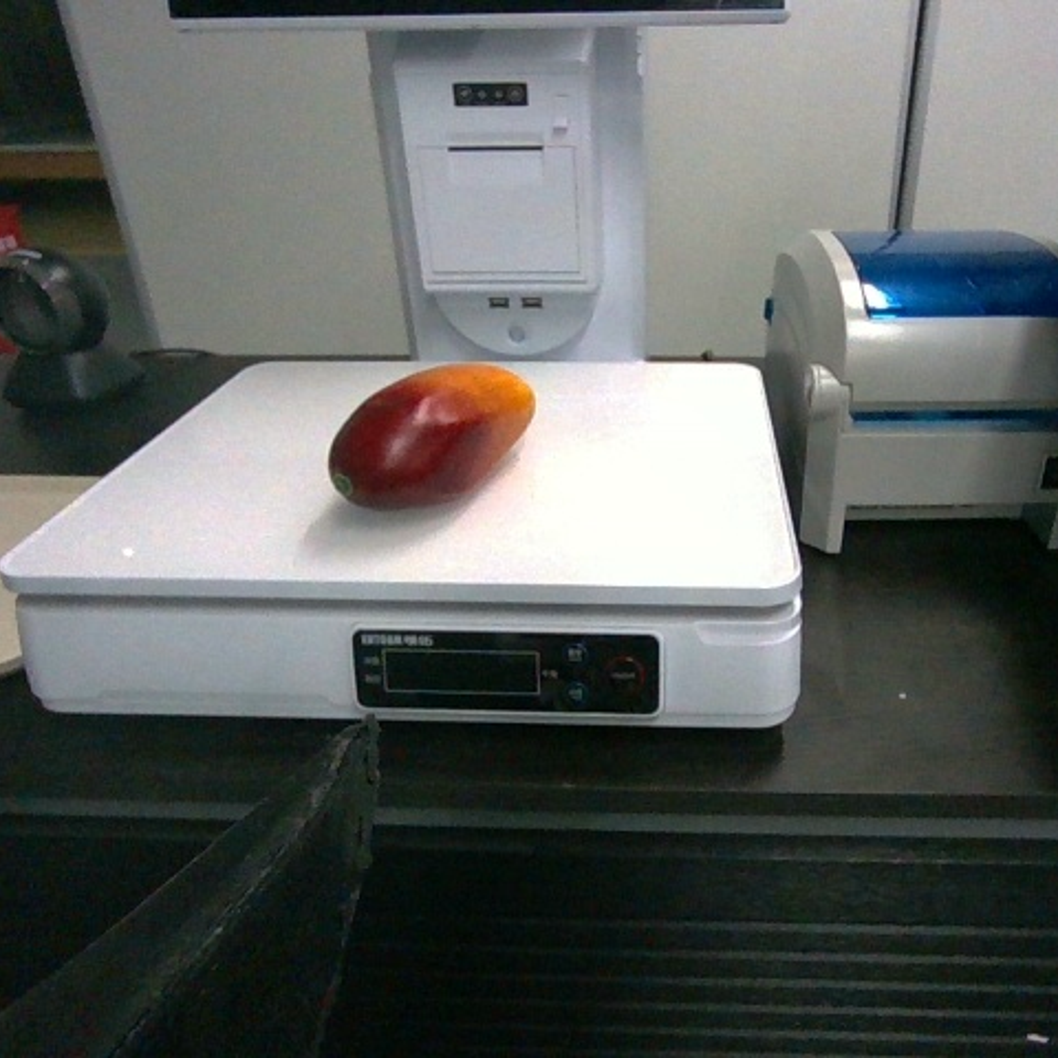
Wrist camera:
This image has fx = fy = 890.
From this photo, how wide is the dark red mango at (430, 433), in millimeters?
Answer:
63mm
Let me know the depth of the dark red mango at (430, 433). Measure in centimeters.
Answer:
40.1cm
